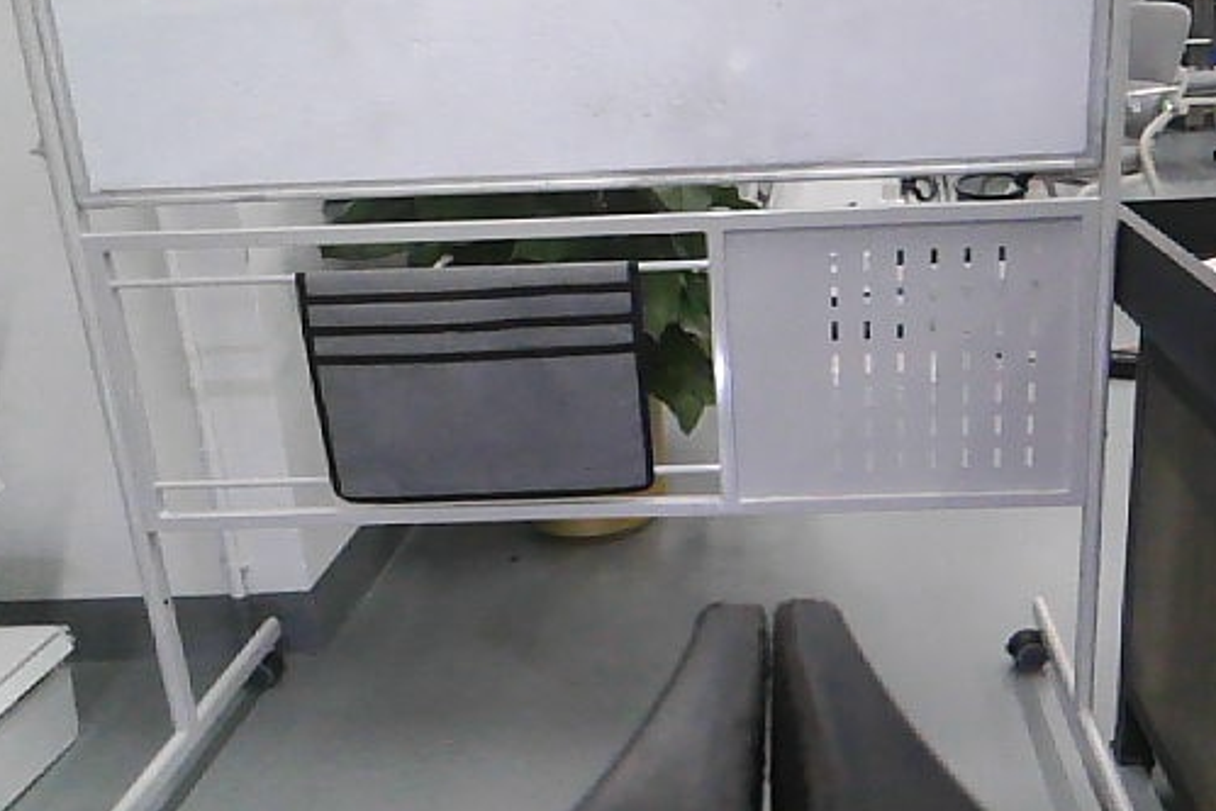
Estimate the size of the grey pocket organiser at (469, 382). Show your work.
True size: about 39.1 cm
Endpoints: (314, 389), (640, 375)
Apparent size = sqrt((640 - 314)^2 + (389 - 375)^2) = 326 px
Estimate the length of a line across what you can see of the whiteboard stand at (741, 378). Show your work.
True size: about 119.5 cm
Endpoints: (99, 386), (1105, 374)
Apparent size = sqrt((1105 - 99)^2 + (386 - 374)^2) = 1006 px
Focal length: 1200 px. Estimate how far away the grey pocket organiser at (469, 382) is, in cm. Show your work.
Distance from the camera = focal length * true size / apparent size = 1200 * 39.1 / 326 = 143.9 cm
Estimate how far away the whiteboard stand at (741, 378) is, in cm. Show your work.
Distance from the camera = focal length * true size / apparent size = 1200 * 119.5 / 1006 = 142.5 cm
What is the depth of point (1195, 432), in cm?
125.1
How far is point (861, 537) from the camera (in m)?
2.290
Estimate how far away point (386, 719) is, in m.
1.821
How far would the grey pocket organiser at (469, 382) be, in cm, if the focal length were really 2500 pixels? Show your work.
Distance from the camera = focal length * true size / apparent size = 2500 * 39.1 / 326 = 299.8 cm
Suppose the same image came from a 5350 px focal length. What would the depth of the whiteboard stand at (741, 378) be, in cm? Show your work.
Distance from the camera = focal length * true size / apparent size = 5350 * 119.5 / 1006 = 635.5 cm
